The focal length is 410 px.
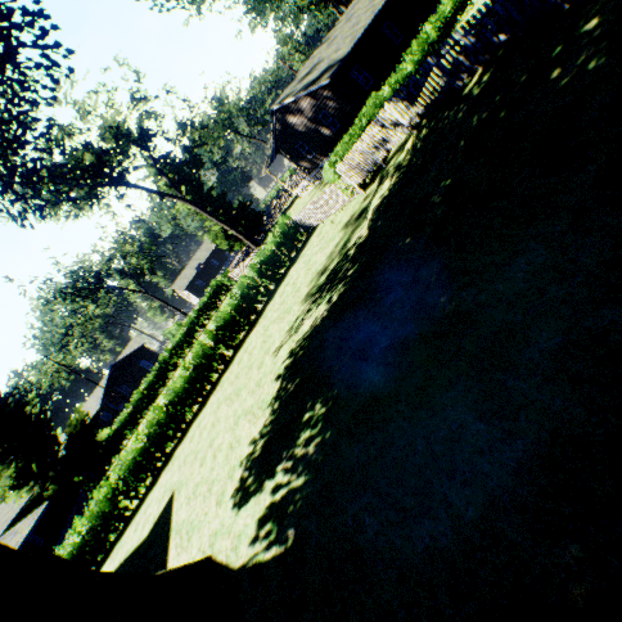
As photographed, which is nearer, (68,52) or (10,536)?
(68,52)

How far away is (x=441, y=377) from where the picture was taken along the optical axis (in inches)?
260

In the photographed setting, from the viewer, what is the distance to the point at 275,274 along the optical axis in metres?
24.4

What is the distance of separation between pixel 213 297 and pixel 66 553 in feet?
101

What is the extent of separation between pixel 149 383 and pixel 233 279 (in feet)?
46.3

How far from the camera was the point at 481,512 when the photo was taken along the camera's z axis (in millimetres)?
4688

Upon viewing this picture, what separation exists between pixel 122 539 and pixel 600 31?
2369 centimetres

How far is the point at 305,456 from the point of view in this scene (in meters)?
9.01

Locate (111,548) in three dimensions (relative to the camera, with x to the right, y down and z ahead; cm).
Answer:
(-928, 1103, 2020)

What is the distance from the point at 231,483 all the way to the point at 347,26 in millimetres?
32791

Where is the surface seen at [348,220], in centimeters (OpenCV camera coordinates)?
(176, -414, 1845)

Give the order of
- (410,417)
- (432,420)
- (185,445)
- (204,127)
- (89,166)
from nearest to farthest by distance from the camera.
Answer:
(432,420), (410,417), (185,445), (89,166), (204,127)

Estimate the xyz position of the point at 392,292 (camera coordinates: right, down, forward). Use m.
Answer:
(2.03, -0.47, 10.04)

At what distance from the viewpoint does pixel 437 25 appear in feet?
66.3

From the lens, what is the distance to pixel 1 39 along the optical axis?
10.6m

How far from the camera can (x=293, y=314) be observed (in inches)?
668

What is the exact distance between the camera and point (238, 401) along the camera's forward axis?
16.3 m

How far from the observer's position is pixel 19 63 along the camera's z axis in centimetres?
1154

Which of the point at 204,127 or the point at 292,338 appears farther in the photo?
the point at 204,127

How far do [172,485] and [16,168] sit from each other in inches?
502

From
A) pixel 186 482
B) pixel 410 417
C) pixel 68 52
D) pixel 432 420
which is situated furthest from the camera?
pixel 186 482

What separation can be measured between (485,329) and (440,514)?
276cm
